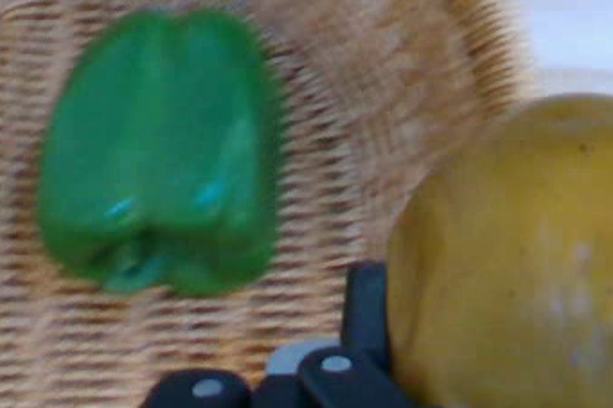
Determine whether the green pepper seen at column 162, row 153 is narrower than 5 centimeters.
No
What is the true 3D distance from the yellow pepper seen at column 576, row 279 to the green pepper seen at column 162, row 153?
A string stretched from the yellow pepper seen at column 576, row 279 to the green pepper seen at column 162, row 153 would measure 18.5 centimeters.
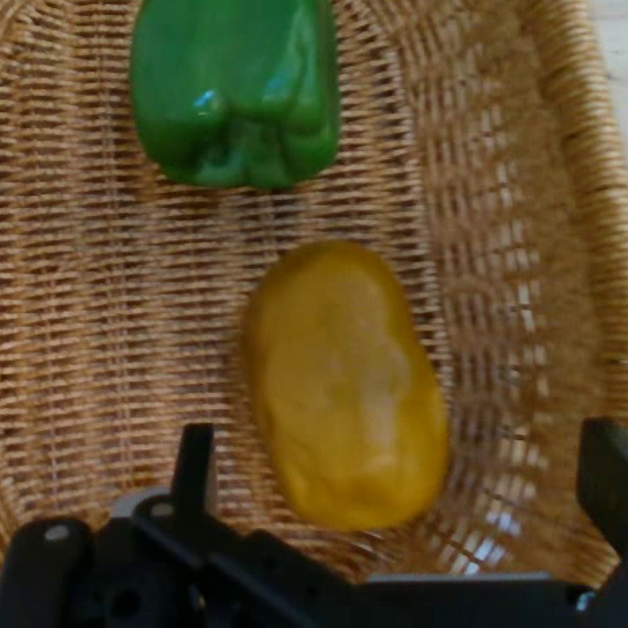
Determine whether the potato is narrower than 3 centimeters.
No
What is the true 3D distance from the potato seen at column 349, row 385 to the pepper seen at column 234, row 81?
A string stretched from the potato to the pepper would measure 10.1 centimeters.
